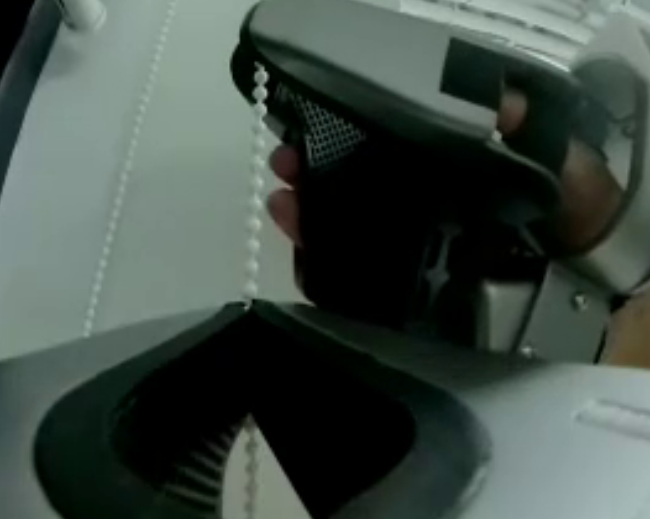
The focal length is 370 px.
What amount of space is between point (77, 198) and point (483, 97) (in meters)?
0.191

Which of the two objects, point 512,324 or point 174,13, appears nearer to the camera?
point 512,324

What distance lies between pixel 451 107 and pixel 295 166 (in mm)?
57

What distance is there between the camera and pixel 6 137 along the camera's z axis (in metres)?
0.145

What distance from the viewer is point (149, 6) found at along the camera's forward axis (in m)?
0.174

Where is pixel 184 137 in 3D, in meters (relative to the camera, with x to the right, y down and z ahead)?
(-0.076, -0.064, 0.184)

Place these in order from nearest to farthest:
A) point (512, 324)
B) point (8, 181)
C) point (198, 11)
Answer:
point (512, 324), point (8, 181), point (198, 11)

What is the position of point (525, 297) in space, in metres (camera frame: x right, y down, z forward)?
(0.055, 0.013, 0.105)

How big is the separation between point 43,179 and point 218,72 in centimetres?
11.8

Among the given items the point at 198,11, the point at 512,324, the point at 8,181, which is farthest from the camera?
the point at 198,11

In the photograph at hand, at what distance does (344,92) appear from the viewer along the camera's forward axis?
9.6cm

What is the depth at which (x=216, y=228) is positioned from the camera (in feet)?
0.626

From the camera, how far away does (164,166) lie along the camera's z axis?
0.182 meters

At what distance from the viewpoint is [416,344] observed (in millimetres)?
90

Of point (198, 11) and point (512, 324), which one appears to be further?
point (198, 11)

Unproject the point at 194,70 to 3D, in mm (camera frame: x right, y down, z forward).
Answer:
(-74, -106, 184)

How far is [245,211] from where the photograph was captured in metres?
0.195

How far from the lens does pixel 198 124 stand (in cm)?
18.6

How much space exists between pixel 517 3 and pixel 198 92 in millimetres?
2299

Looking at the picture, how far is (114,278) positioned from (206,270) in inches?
1.88

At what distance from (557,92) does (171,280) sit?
0.598 feet

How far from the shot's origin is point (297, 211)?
13.5 cm
